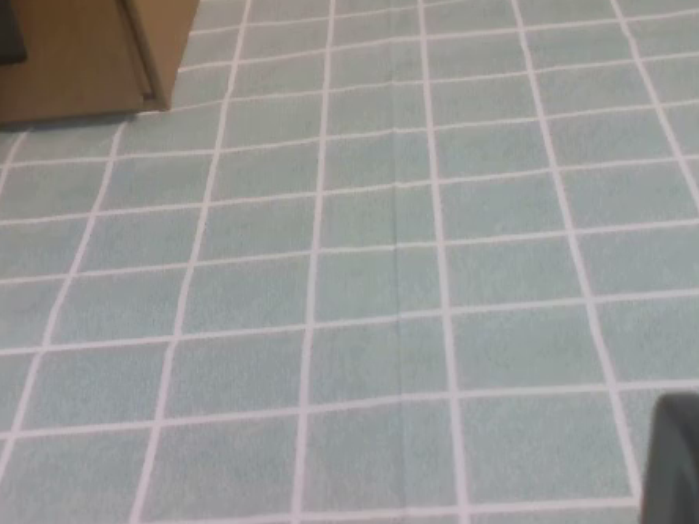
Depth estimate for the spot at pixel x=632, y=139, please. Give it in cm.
Around 39.9 centimeters.

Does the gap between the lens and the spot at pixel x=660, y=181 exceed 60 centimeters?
No.

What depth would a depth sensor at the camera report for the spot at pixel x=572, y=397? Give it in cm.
Around 29.5 centimeters.

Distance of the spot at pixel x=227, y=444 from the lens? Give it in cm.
Around 29.7 centimeters.

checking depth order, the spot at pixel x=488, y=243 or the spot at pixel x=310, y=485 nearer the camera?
The spot at pixel x=310, y=485.

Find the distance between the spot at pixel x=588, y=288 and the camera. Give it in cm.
Around 33.1 centimeters.

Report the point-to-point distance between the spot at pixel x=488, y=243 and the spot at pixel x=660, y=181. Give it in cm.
Around 7.5 centimeters.

